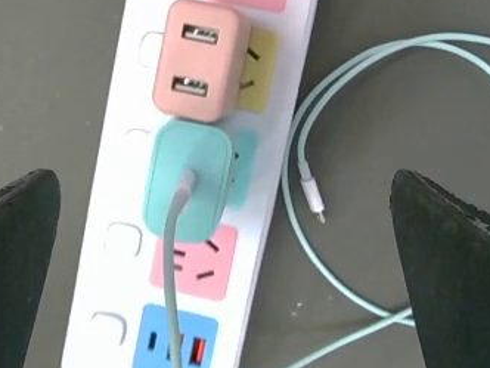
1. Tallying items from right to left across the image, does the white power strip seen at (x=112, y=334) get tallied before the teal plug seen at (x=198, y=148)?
no
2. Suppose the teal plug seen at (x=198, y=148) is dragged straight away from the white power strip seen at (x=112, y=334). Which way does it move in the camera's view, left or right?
right
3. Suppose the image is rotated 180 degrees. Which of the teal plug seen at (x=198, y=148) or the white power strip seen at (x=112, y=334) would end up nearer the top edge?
the white power strip
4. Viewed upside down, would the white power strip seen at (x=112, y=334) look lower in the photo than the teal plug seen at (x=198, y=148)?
no
